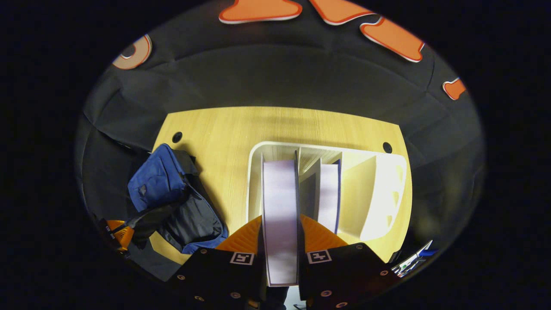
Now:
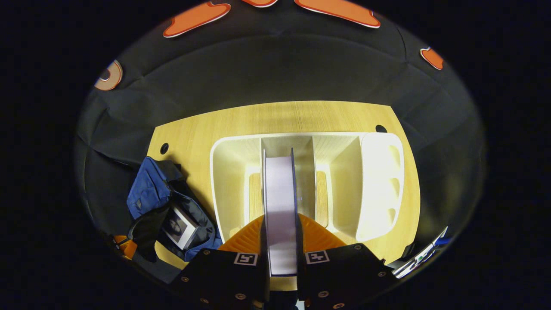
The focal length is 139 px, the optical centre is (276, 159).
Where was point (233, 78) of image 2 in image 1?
[268, 80]
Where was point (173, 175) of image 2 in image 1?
[188, 168]
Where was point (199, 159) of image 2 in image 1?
[215, 154]
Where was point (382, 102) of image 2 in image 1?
[392, 121]
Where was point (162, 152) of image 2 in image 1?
[175, 141]
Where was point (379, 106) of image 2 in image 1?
[389, 125]
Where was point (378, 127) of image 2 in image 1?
[385, 144]
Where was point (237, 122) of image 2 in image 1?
[259, 122]
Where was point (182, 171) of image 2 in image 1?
[196, 164]
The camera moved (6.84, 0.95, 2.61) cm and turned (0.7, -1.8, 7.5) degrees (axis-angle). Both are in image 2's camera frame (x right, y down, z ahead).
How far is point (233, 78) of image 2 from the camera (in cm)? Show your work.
In image 1: (268, 80)
Lens distortion: too large to triangulate
Estimated depth ≈ 27.8 cm
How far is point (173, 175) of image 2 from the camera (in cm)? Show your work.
In image 1: (188, 168)
Lens distortion: too large to triangulate
Estimated depth ≈ 33.6 cm
